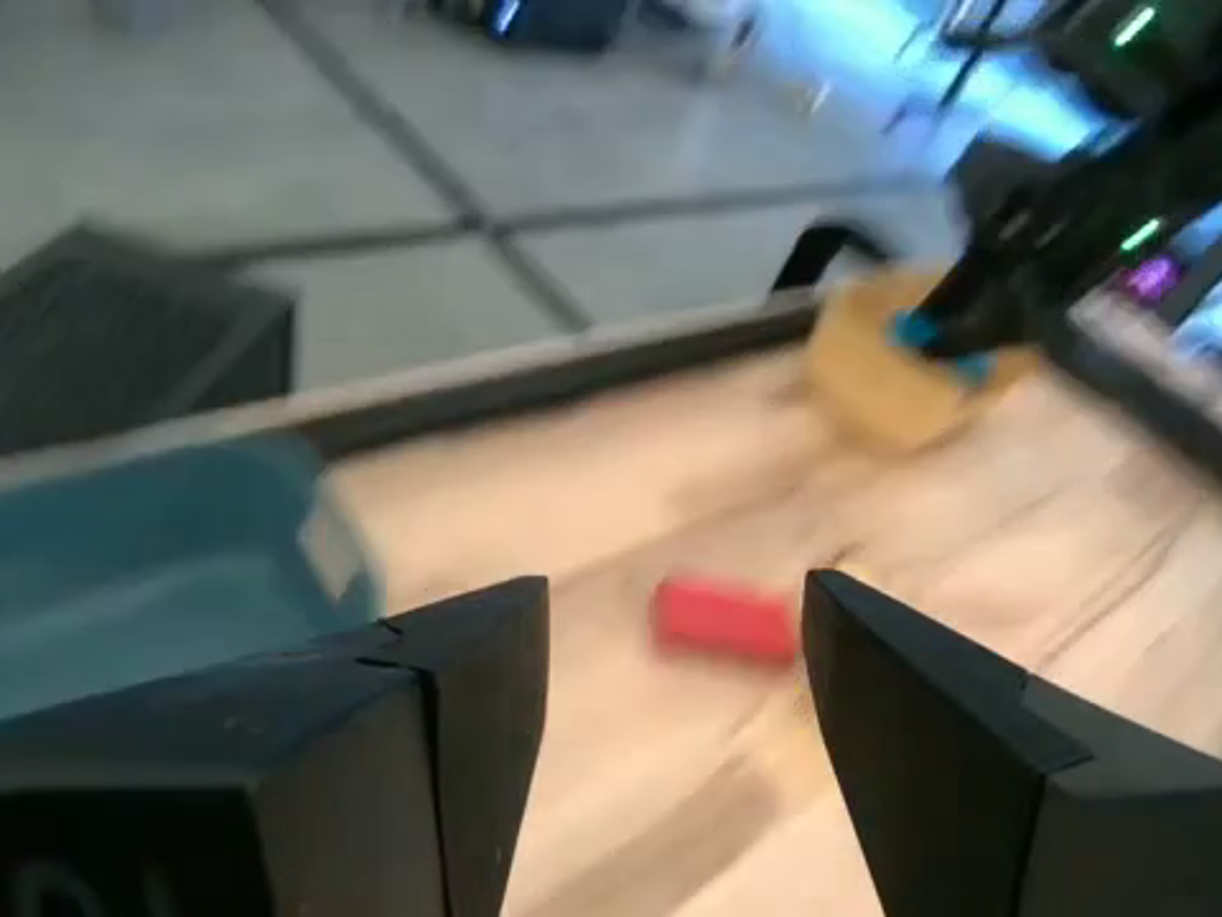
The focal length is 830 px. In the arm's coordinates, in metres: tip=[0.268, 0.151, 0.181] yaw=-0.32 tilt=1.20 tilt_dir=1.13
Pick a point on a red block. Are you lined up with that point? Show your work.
Red block: at (711, 615)
Spot straight below the gripper: below the picture
Gap right in the picture: about 0.093 m
Gap up in the picture: about 0.150 m
Picture right, in the arm's axes = (cos(yaw), sin(yaw)) = (cos(-0.32), sin(-0.32)) = (0.949, -0.315)
Picture up, in the arm's axes = (-sin(yaw), cos(yaw)) = (0.315, 0.949)
Move = gap right * picture right + gap up * picture up = 0.093 * (0.949, -0.315) + 0.150 * (0.315, 0.949) = (0.136, 0.113) m
Goal = tip + move = (0.268, 0.151) + (0.136, 0.113) = (0.404, 0.264) m
Distance to move = sqrt(0.136^2 + 0.113^2) = 0.177 m
Lined up (within 0.02 m)? 0.177 >= 0.02, so no
